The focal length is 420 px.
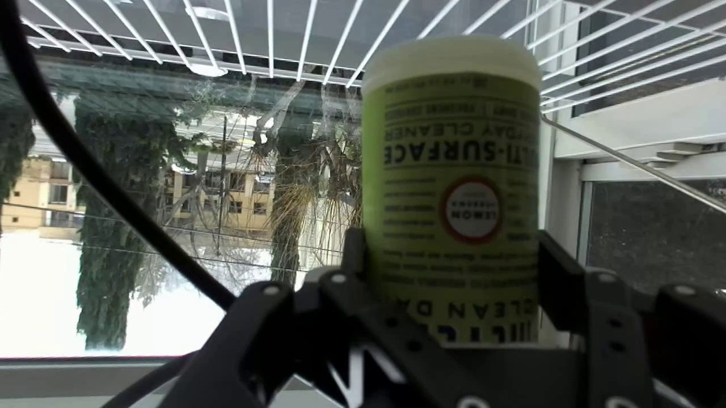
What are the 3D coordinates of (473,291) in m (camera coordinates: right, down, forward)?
(0.032, 0.026, 0.126)

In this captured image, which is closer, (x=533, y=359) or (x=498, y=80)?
(x=533, y=359)

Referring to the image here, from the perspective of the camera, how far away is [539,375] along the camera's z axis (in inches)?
3.41

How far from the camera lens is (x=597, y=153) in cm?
44.0

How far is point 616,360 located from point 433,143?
0.246 ft

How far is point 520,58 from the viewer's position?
0.135 meters

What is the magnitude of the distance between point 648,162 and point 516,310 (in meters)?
0.347

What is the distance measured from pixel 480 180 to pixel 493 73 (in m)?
0.034

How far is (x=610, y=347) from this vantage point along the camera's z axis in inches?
3.39

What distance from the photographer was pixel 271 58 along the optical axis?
345 mm

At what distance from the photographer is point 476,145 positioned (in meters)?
0.128

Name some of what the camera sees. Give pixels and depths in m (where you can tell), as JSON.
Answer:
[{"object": "white wire rack", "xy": [306, 34]}, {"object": "yellow bottle", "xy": [422, 149], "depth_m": 0.131}]

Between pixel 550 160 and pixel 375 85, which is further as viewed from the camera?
pixel 550 160

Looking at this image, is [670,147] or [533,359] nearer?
[533,359]

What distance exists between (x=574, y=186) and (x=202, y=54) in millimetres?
427

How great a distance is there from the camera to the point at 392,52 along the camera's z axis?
0.457ft

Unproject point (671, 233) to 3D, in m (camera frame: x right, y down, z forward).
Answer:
(0.297, 0.027, 0.407)

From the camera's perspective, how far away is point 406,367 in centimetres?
7.9
